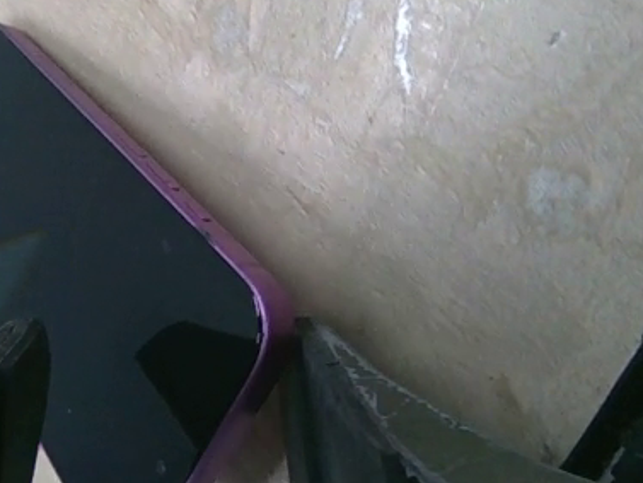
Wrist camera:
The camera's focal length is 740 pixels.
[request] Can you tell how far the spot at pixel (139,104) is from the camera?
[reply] 18.1 centimeters
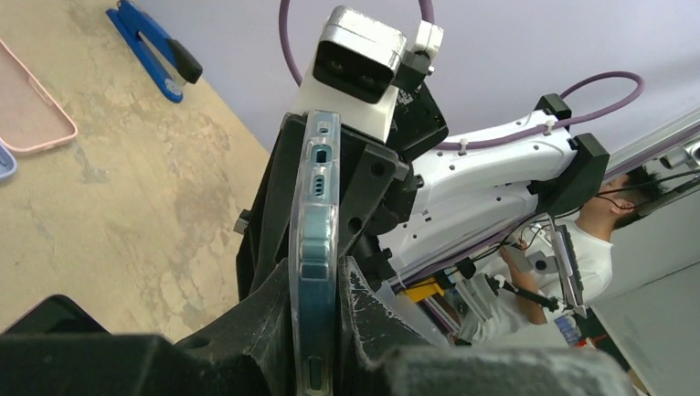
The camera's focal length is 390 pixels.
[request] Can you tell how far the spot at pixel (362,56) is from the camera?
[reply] 19.3 centimeters
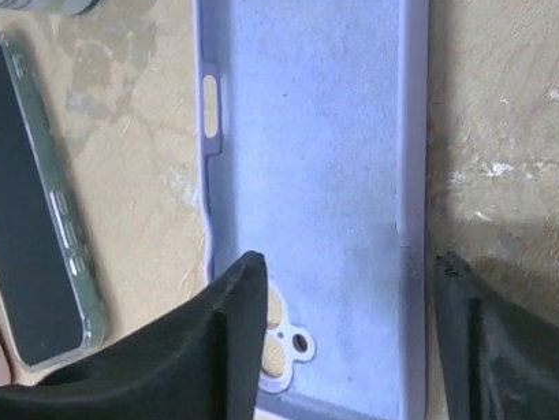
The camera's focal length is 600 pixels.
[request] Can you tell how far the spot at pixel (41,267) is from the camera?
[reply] 27.7 centimeters
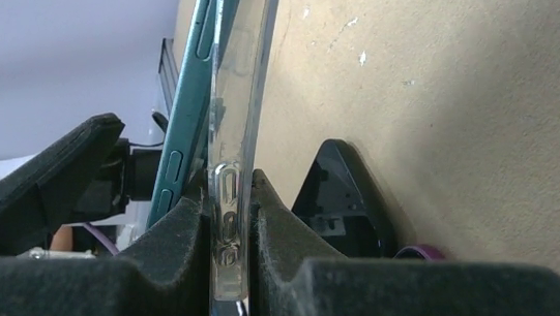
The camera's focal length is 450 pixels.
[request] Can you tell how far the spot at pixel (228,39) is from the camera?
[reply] 8.8 centimeters
